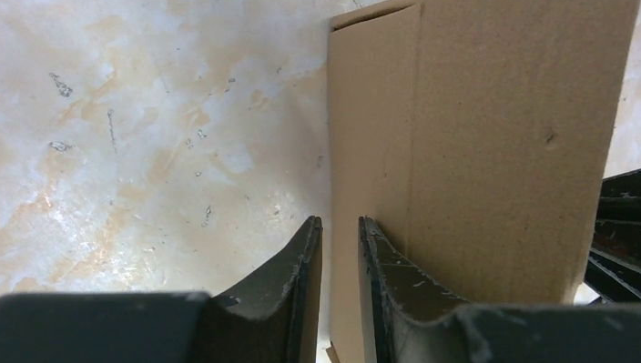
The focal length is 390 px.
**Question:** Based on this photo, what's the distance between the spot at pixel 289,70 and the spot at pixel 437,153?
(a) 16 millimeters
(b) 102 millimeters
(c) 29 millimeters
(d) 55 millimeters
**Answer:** b

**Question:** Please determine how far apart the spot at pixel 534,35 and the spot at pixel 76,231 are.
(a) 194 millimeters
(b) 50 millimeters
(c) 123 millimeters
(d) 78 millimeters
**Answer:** a

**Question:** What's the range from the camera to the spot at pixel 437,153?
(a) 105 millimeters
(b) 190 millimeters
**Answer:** a

